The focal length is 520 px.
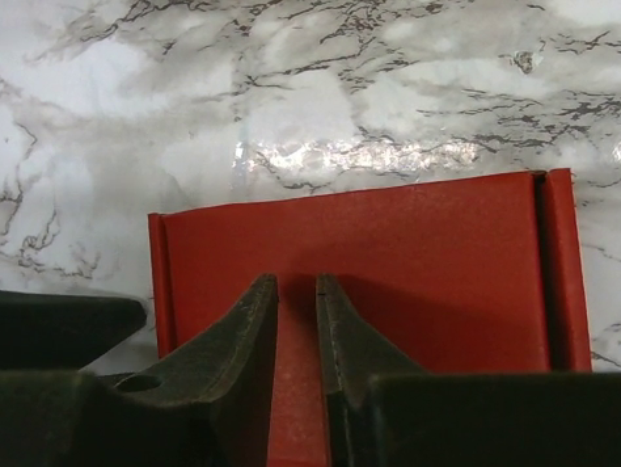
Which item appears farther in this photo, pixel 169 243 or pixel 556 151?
pixel 169 243

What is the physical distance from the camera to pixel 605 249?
143mm

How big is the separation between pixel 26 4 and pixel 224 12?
110 mm

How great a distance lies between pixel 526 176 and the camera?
132mm

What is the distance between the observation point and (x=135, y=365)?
216mm

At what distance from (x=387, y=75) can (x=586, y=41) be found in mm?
58

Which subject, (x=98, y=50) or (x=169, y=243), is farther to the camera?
(x=98, y=50)

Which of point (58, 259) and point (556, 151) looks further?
point (58, 259)

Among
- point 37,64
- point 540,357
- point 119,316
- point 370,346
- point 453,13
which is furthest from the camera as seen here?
point 37,64

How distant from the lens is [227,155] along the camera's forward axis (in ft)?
0.633

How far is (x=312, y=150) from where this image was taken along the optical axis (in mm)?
178

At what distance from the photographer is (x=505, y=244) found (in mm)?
134

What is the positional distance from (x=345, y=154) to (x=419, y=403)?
0.146 meters

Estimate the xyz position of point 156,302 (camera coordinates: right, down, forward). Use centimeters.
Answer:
(-5.4, 2.4, 18.1)

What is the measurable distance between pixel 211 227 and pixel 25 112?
13.0 cm

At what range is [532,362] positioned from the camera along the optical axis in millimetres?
137

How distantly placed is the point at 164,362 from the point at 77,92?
0.579 ft

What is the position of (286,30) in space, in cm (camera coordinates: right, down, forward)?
(-0.9, -7.2, 18.0)

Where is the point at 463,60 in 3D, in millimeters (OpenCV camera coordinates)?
(47, -53, 156)

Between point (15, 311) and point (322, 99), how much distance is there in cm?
12.8

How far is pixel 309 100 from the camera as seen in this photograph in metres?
0.178

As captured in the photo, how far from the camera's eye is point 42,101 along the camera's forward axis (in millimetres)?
232

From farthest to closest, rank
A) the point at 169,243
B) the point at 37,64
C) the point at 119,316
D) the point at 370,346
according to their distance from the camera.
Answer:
the point at 37,64
the point at 119,316
the point at 169,243
the point at 370,346
